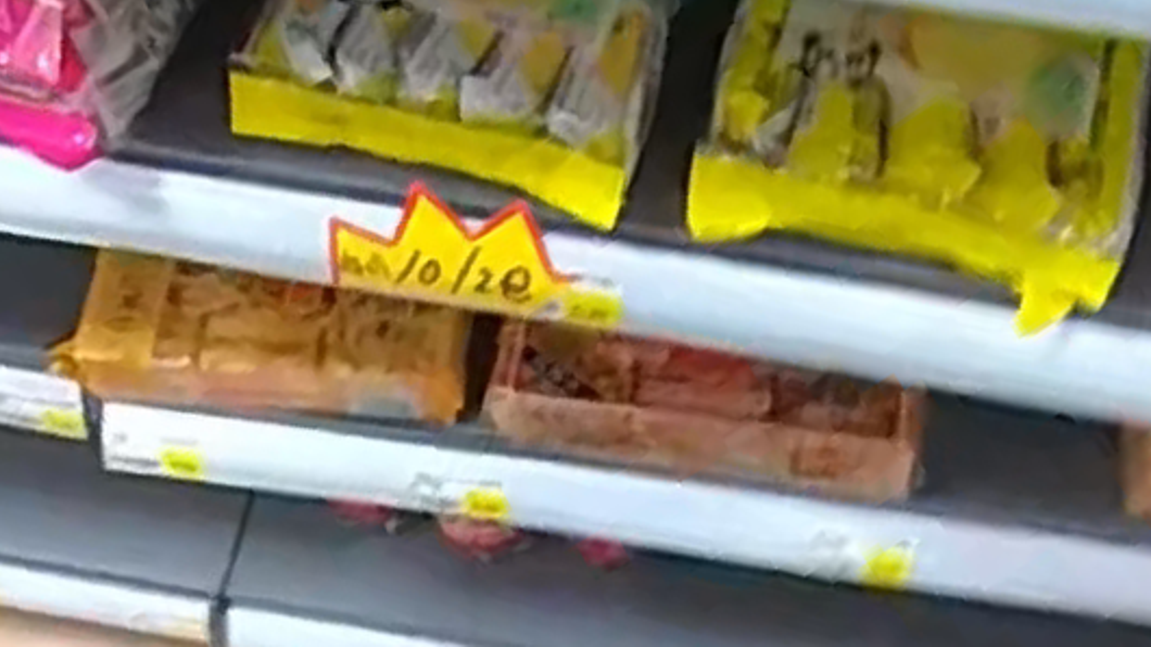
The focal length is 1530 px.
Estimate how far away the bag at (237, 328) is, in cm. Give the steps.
Edge pixels: (77, 320), (465, 378)
Real size ≈ 22.9 cm
Size in the image = √((465 − 77)² + (378 − 320)²) = 392 px
Depth = focal length × real size ÷ size in the image = 1530 × 22.9 ÷ 392 = 89.4 cm
